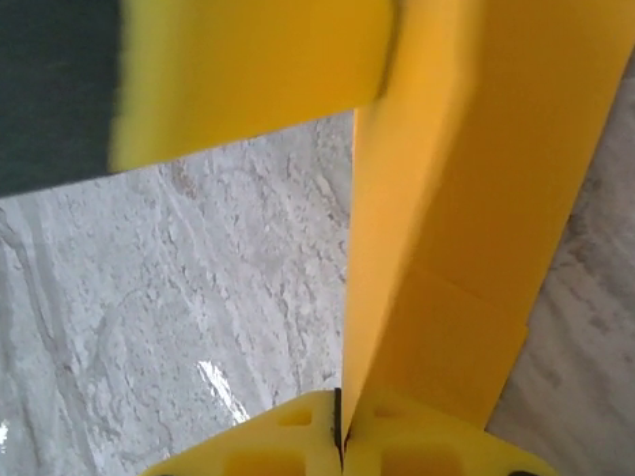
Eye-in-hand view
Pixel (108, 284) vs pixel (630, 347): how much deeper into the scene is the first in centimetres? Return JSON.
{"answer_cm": 10.2}
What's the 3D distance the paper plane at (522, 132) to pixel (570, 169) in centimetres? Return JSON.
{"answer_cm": 1.1}
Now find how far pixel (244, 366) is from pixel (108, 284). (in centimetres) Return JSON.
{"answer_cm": 7.1}
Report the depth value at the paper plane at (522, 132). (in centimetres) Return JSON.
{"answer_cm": 8.0}
